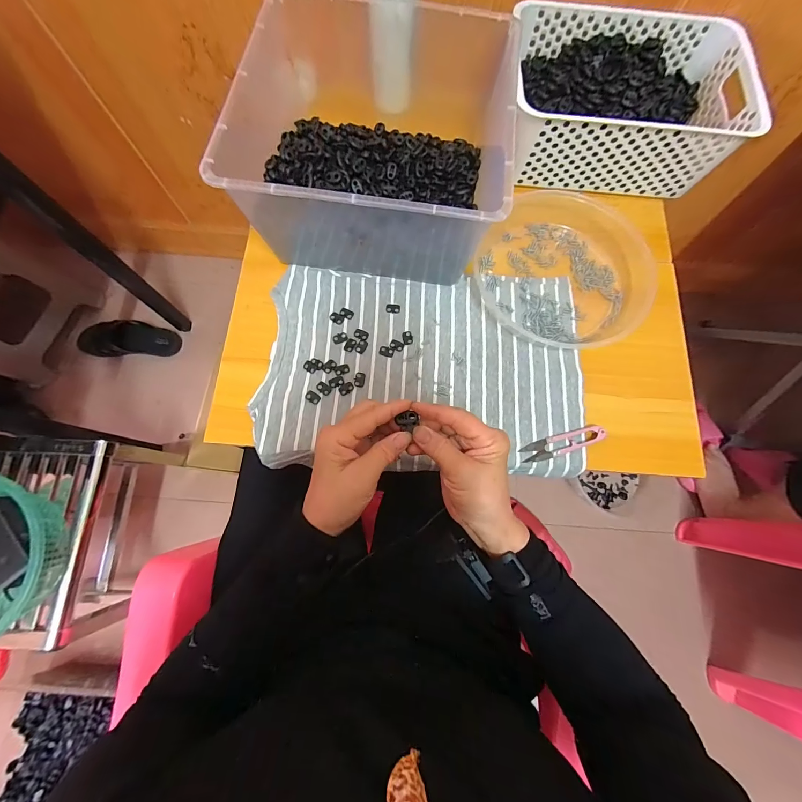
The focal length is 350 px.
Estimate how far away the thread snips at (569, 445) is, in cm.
41.4
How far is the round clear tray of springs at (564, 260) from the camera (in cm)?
47.2
